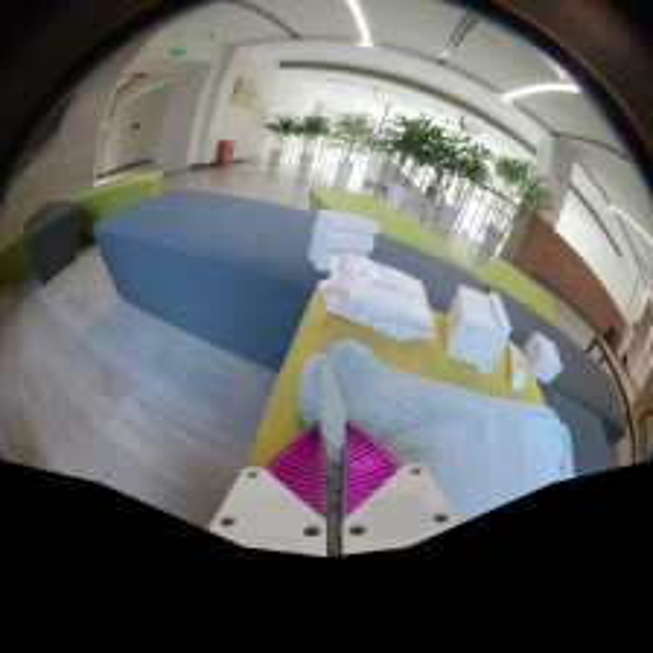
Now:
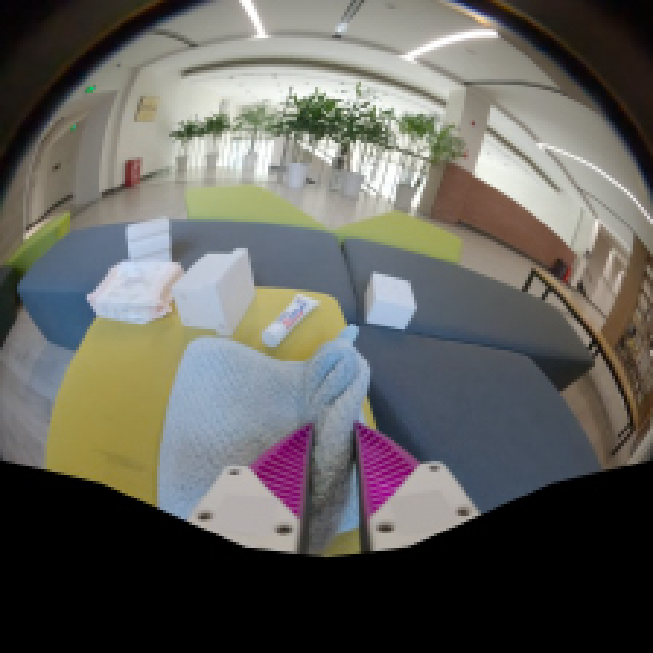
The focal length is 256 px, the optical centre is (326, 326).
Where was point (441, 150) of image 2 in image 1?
[531, 199]
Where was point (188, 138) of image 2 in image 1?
[284, 133]
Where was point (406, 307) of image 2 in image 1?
[555, 366]
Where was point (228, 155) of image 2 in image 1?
[323, 160]
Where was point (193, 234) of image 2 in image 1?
hidden
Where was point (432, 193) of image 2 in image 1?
[517, 242]
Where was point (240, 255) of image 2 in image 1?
[500, 300]
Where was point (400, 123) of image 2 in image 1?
[497, 165]
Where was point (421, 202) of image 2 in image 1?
[504, 248]
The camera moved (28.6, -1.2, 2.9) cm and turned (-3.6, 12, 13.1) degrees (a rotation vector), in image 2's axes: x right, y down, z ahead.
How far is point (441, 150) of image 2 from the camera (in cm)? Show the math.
Same point in image 1: (531, 199)
Lens distortion: too large to triangulate
Depth ≈ 312.5 cm
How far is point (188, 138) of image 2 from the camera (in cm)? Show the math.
Same point in image 1: (284, 133)
Lens distortion: too large to triangulate
Depth ≈ 418.9 cm
